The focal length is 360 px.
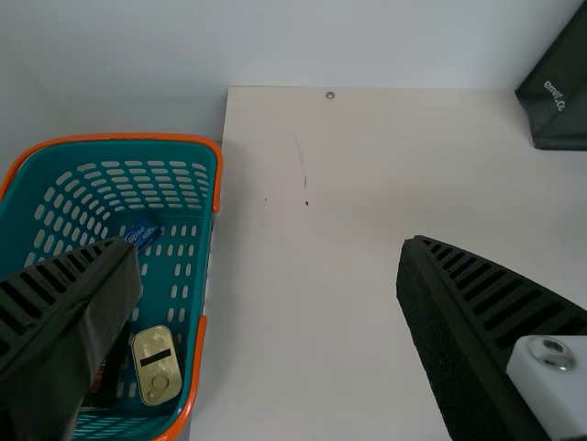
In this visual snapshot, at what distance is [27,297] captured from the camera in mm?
82

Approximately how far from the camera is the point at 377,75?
583 millimetres

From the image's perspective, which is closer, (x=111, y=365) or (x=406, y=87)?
(x=111, y=365)

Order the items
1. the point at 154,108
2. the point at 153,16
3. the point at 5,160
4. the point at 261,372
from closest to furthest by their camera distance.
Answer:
the point at 261,372 < the point at 153,16 < the point at 5,160 < the point at 154,108

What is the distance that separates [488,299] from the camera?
83 mm

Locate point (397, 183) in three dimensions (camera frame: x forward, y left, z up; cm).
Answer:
(52.1, -15.1, 4.6)

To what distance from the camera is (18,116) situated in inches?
21.83

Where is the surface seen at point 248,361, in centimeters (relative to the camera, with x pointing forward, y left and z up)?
(40.8, 5.2, -16.8)

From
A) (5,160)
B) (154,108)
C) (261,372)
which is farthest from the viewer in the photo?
(154,108)

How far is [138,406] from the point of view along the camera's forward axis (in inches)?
19.33

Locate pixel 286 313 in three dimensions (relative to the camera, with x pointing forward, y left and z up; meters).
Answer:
(0.433, 0.008, -0.119)

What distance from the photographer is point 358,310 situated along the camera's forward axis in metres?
0.44

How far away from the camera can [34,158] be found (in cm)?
46.3

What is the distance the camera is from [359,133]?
1.839 ft

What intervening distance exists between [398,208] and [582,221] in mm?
261

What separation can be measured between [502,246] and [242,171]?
374mm

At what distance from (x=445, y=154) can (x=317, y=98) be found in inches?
8.71

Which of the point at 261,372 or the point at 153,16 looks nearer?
the point at 261,372

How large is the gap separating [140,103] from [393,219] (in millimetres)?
473

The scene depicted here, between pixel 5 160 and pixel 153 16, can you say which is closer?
pixel 153 16

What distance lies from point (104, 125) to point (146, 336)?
408 millimetres

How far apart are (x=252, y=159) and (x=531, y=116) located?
0.45 m

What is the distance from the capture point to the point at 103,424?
1.418ft
